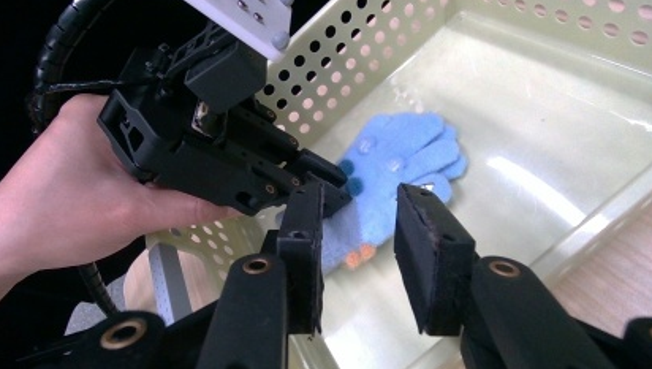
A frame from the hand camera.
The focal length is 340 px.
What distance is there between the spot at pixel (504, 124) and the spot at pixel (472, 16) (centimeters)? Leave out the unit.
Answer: 10.9
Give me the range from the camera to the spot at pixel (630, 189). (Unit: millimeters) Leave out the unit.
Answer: 102
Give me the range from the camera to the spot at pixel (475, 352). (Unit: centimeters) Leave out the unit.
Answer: 6.8
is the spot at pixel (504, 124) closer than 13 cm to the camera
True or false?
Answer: False.
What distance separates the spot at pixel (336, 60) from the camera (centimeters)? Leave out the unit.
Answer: 26.0
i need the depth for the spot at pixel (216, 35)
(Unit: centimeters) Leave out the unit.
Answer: 12.9
